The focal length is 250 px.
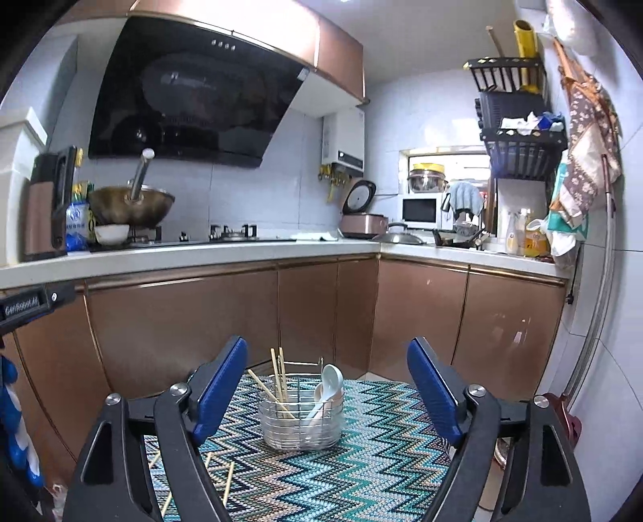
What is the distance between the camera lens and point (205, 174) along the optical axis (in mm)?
1036

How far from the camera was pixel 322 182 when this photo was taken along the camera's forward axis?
1.62m

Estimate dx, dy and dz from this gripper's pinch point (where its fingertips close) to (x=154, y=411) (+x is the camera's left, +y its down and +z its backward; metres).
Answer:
(0.061, 0.012, 0.069)

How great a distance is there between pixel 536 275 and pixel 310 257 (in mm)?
884

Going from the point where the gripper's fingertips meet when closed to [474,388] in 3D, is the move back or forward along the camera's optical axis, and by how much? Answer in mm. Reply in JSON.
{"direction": "back", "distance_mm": 53}

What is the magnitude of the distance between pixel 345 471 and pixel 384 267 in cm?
97.2

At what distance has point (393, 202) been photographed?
169.4cm

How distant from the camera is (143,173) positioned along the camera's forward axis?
0.43m

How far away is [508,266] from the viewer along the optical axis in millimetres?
787

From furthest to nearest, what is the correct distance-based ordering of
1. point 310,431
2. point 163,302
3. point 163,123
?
1. point 163,123
2. point 163,302
3. point 310,431

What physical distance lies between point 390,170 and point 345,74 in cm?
81.9

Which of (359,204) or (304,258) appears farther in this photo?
(359,204)

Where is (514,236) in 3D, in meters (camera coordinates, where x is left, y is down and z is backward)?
(-1.055, -0.208, -1.099)

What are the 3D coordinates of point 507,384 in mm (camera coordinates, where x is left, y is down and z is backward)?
(-790, 487, -794)

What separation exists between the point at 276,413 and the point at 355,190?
1.54 m

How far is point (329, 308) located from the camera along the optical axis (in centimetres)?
97.8

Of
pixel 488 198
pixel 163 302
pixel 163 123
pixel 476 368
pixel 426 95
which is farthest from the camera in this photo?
pixel 426 95

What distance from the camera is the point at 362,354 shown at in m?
1.22

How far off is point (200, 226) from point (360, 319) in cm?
88.8

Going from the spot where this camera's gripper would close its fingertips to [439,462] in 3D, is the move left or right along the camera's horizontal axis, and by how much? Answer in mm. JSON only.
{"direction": "right", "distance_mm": 199}

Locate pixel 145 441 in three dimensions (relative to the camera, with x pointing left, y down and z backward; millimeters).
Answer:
(350, 325, -294)

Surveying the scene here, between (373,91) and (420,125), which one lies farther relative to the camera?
(373,91)

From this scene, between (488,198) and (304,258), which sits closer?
(304,258)

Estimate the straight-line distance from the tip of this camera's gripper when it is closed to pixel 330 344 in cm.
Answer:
92.6

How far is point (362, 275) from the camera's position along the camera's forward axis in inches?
43.81

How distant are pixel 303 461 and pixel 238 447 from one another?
122 millimetres

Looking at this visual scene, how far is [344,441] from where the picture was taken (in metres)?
0.39
